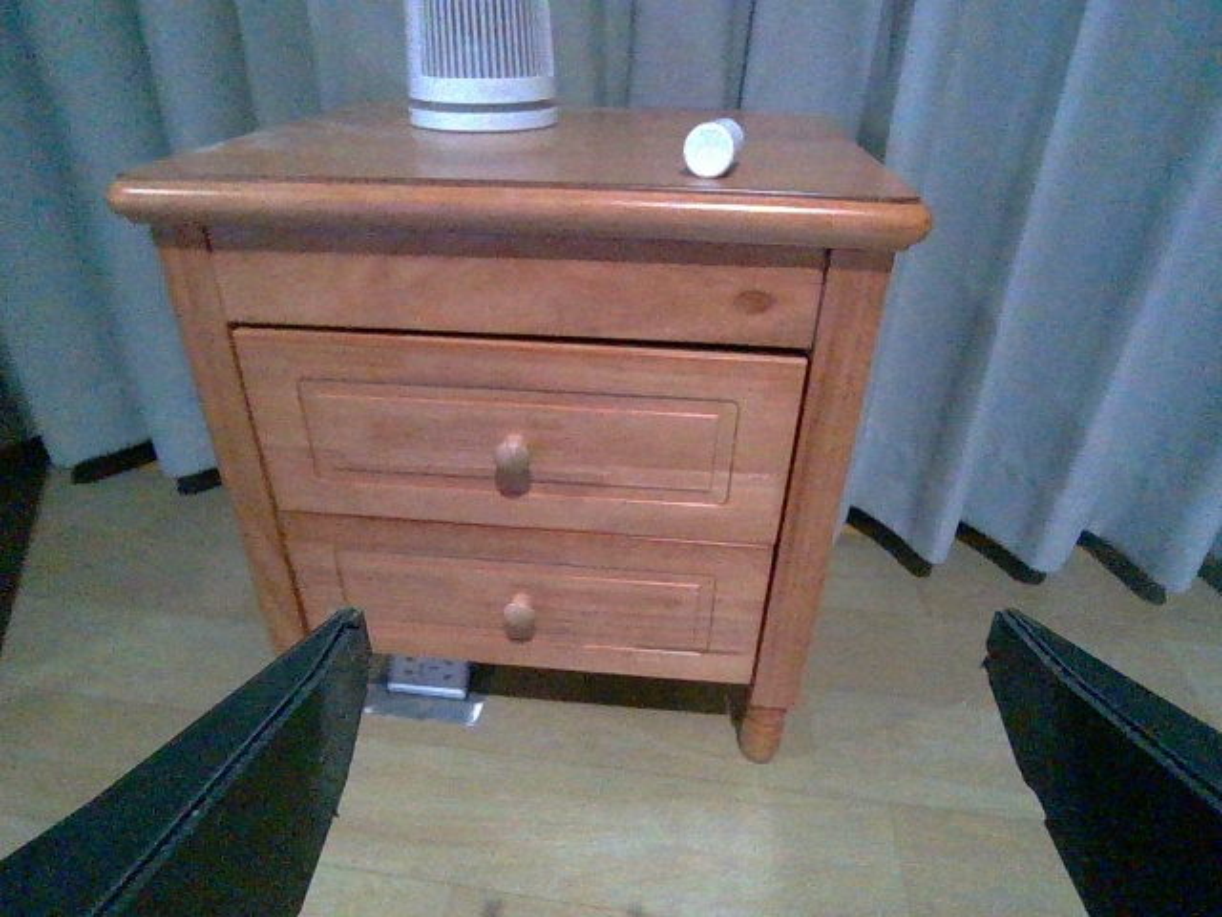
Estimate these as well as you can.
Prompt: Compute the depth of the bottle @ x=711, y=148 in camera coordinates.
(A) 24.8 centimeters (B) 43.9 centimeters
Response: (B) 43.9 centimeters

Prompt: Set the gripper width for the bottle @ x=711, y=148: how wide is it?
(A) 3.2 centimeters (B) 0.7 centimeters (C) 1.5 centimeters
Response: (A) 3.2 centimeters

